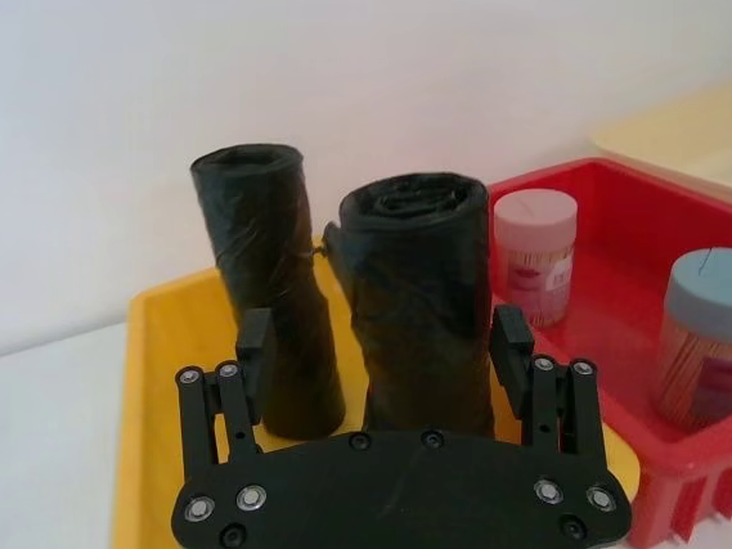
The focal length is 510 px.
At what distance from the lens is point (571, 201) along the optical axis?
1.036 ft

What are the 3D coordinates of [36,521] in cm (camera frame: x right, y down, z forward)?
(-17.8, 13.4, 27.1)

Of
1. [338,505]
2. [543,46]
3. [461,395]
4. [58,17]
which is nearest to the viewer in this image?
[338,505]

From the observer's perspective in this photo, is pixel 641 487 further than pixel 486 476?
Yes

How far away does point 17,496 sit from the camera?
28.5 cm

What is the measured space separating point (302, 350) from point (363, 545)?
0.523 feet

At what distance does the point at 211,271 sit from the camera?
0.336 m

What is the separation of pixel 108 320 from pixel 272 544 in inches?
14.18

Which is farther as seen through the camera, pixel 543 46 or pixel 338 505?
pixel 543 46

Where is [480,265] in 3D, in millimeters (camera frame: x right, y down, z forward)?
(36, -3, 158)

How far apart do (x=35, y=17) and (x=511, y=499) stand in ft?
1.213

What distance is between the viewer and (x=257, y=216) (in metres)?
0.215

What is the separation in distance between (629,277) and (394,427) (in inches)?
10.52

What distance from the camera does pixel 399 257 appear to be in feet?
0.483

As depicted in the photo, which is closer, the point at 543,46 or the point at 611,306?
the point at 611,306

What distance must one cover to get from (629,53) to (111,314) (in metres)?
0.525

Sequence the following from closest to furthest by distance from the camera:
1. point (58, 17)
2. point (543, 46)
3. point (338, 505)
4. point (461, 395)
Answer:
point (338, 505)
point (461, 395)
point (58, 17)
point (543, 46)

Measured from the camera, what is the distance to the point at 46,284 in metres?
0.375

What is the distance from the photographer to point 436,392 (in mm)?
176

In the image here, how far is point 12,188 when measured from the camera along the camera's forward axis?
0.341 m

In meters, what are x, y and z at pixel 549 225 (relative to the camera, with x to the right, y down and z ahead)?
(0.109, -0.029, 0.299)

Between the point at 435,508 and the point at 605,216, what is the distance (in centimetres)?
35.4

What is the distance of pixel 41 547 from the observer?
258mm
